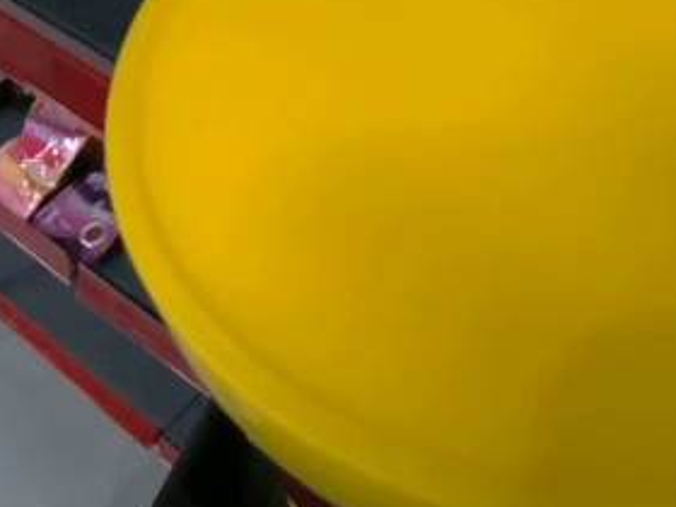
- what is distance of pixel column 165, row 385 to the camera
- The estimated depth of pixel column 165, row 385 from the camera is 123.9 centimetres.
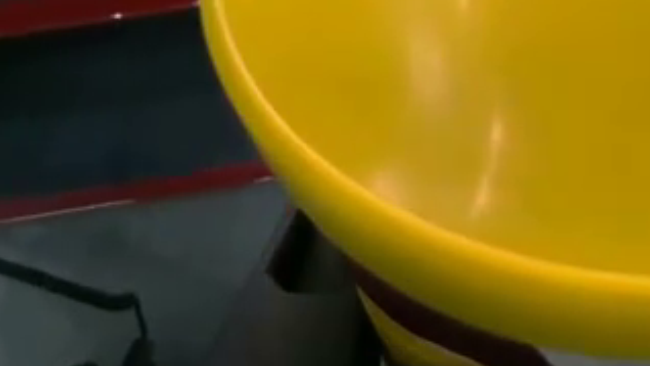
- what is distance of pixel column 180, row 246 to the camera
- The estimated depth of pixel column 180, row 246 from the camera is 114.3 centimetres.
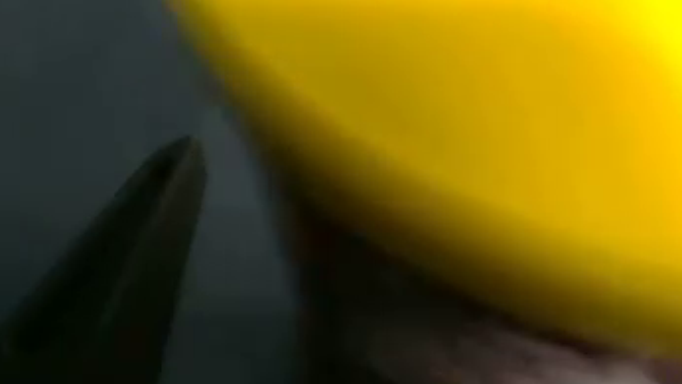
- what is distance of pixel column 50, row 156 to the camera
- The estimated depth of pixel column 50, row 156 from the camera is 27.1 centimetres.
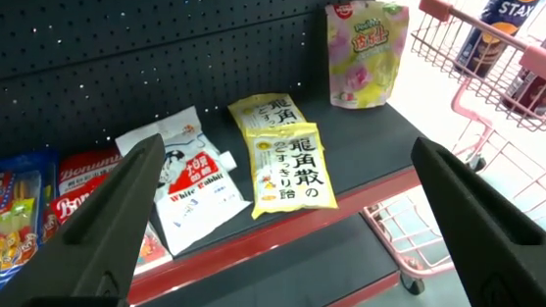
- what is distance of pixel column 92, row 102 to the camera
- The estimated depth of pixel column 92, row 102 from the camera is 55.0 centimetres.
